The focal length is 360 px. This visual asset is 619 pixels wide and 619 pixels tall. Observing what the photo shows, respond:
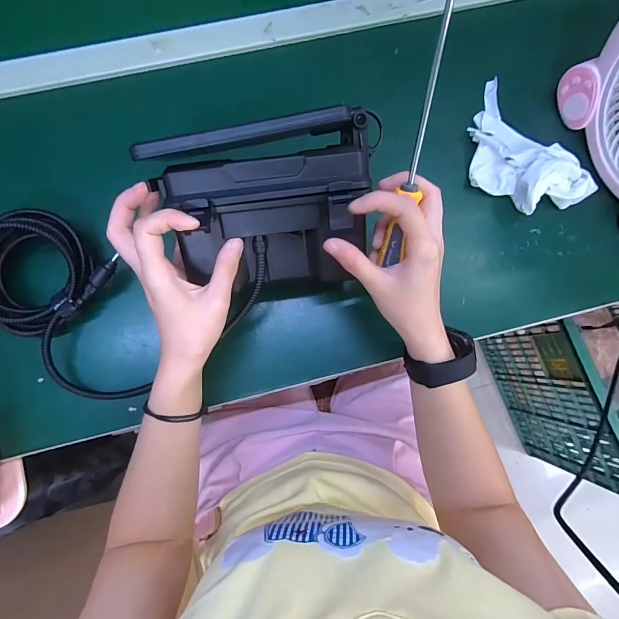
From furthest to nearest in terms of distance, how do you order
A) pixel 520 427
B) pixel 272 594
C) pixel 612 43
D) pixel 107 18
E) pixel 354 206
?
pixel 520 427 → pixel 107 18 → pixel 612 43 → pixel 354 206 → pixel 272 594

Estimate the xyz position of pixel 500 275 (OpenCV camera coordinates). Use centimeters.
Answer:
(22.8, -4.0, 43.2)

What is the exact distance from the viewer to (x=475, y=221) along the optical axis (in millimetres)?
443

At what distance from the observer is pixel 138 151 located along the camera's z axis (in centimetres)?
26.0

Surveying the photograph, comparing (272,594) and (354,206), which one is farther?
(354,206)

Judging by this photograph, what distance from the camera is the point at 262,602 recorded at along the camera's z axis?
0.214 metres

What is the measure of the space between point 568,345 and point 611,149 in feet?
1.553

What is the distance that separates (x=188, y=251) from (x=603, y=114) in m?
0.467

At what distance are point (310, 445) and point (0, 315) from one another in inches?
14.77

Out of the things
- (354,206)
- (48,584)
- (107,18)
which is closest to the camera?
(354,206)

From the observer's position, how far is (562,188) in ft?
1.345

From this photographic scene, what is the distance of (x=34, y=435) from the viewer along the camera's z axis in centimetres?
38.0

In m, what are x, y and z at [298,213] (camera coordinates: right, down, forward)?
(-0.009, -0.082, 0.308)

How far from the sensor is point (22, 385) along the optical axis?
0.378 meters

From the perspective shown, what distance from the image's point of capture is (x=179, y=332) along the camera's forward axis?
288mm

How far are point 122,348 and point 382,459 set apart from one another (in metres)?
0.351

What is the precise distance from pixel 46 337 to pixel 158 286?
0.181m

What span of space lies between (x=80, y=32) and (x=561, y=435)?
1.449m

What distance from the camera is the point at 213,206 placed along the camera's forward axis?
0.289m

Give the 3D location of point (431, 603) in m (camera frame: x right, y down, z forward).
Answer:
(0.072, 0.173, 0.213)

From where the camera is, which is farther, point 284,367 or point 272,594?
point 284,367

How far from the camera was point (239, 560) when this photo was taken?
0.251m

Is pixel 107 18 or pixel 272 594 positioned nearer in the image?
pixel 272 594
